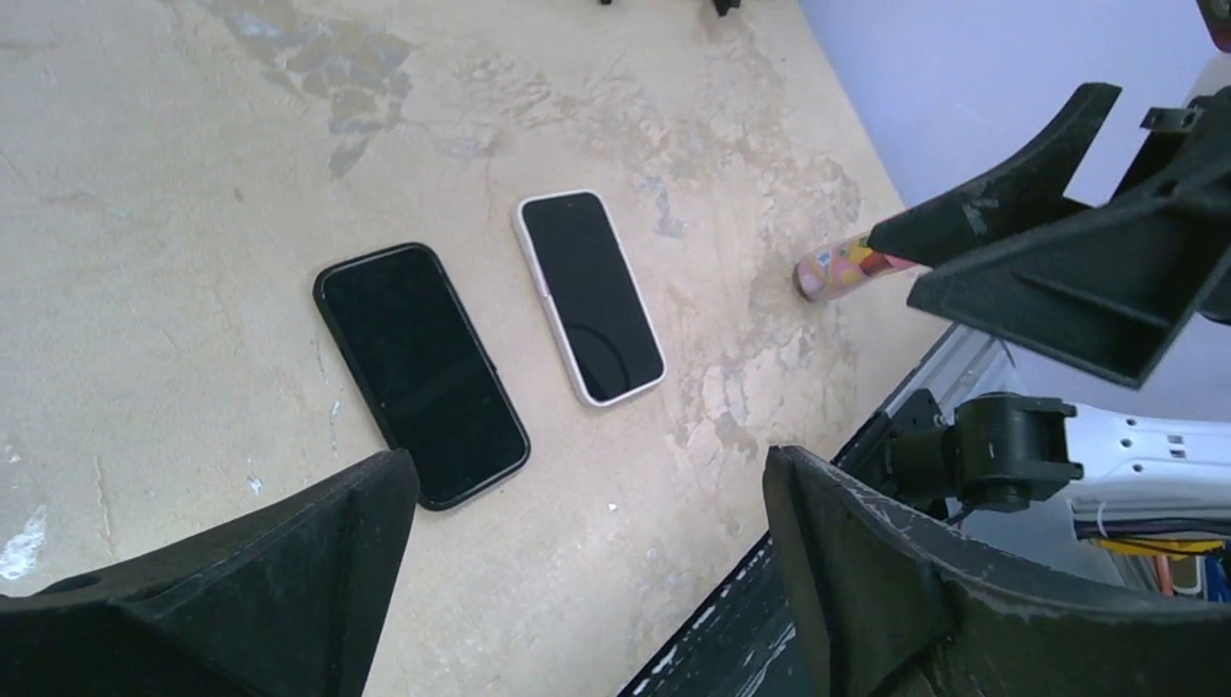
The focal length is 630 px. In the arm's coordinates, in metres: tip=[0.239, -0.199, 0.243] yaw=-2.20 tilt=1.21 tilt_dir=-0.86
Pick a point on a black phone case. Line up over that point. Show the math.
Black phone case: pixel (498, 478)
Going straight down, the gripper lands at: (381, 513)
Error right in the picture ≈ 0.061 m
Error up in the picture ≈ 0.022 m
Picture right, in the arm's axes = (cos(yaw), sin(yaw)) = (cos(-2.20), sin(-2.20)) = (-0.589, -0.808)
Picture up, in the arm's axes = (-sin(yaw), cos(yaw)) = (0.808, -0.589)
Move = error right × picture right + error up × picture up = 0.061 × (-0.589, -0.808) + 0.022 × (0.808, -0.589) = (-0.018, -0.062) m
New position = tip + move = (0.239, -0.199) + (-0.018, -0.062) = (0.221, -0.261) m
Distance to move = √((-0.018)² + (-0.062)²) = 0.065 m
Lined up before the move (within 0.02 m)? 0.065 ≥ 0.02, so no
